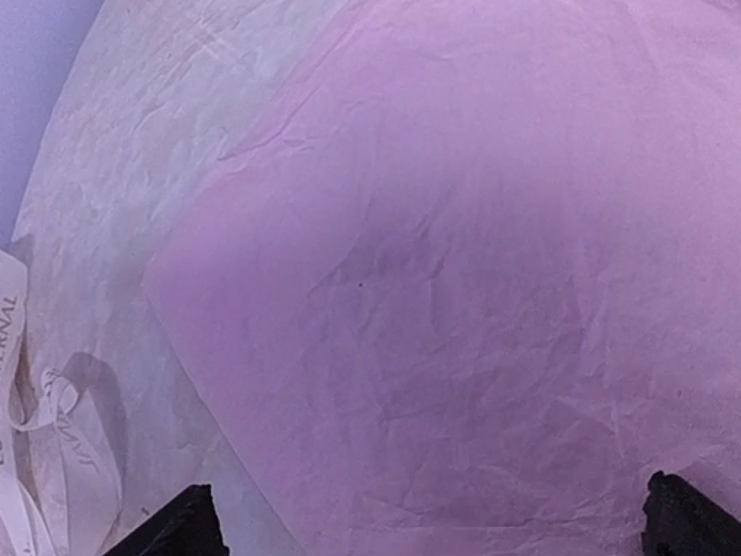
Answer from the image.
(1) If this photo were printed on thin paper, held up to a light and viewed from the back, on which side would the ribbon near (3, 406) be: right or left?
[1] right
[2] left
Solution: [1] right
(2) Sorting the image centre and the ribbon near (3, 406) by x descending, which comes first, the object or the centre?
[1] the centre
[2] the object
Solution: [1] the centre
